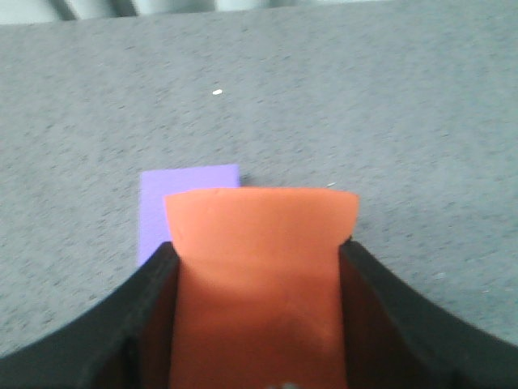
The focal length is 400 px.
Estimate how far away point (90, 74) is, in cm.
36.8
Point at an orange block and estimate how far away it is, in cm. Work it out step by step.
Position in the image: (257, 320)
Edges: (178, 288), (339, 288)
Apparent span = 339 - 178 = 161 px
Actual span ≈ 4.3 cm
Depth = focal length · actual span / apparent span = 400 · 4.3 / 161 = 10.7 cm
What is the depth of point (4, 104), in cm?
35.4
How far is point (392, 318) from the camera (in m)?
0.076
